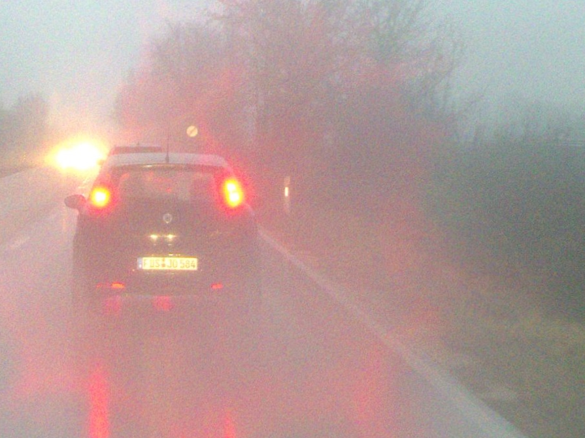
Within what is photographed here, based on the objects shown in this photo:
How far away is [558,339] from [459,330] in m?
2.15

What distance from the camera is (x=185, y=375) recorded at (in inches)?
730

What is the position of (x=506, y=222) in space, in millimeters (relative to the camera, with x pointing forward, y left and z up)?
(35836, -3396, -65)

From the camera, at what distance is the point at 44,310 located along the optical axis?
18.3m

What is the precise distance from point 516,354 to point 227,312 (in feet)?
12.0

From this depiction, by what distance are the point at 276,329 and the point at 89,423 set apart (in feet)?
5.70

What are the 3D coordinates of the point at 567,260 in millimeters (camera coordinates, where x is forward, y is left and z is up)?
(33862, -4126, -612)

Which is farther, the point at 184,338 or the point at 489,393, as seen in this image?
the point at 184,338

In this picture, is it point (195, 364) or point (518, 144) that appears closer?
point (195, 364)

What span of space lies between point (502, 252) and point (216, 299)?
721 inches

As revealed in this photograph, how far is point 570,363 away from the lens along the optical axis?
1485 cm

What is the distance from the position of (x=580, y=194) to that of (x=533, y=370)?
20.9 metres

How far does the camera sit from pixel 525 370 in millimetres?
15145

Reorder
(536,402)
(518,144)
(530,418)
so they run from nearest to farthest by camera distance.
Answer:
(530,418), (536,402), (518,144)

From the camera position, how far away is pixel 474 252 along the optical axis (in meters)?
40.4

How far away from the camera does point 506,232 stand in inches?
1412

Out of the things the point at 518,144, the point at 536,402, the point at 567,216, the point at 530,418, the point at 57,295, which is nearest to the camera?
the point at 530,418

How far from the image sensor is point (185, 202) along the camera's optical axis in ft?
61.0

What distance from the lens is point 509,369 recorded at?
1527 cm

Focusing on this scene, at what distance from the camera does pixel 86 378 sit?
18390mm

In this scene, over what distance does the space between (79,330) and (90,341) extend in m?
0.13

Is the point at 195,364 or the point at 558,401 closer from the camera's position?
the point at 558,401

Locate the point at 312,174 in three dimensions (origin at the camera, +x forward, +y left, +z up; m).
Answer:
(46.05, -0.41, 0.90)
